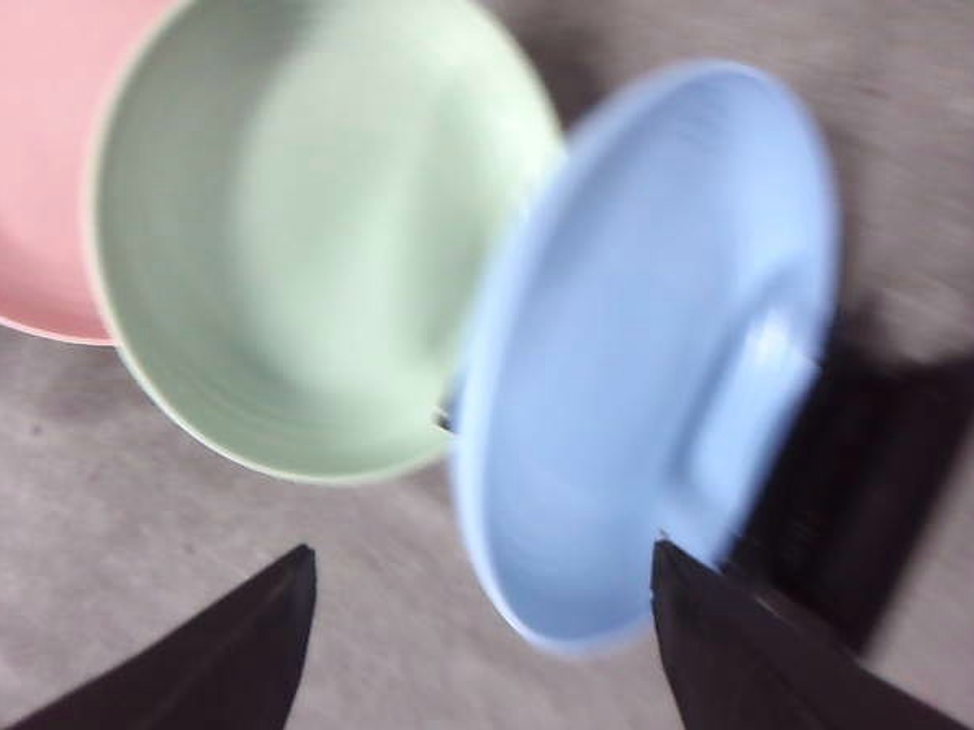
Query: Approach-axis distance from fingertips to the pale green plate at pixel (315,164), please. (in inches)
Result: 7.9in
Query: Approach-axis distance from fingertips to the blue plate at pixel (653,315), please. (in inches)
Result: 6.4in
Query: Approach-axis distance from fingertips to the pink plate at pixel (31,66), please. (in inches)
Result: 9.8in
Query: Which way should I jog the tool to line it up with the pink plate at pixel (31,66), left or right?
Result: left
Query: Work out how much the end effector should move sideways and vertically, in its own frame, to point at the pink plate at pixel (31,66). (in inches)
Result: 7.7in left, 3.4in up
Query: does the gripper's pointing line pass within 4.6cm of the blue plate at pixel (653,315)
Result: no
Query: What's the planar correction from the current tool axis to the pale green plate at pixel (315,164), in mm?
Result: 65mm left, 50mm up
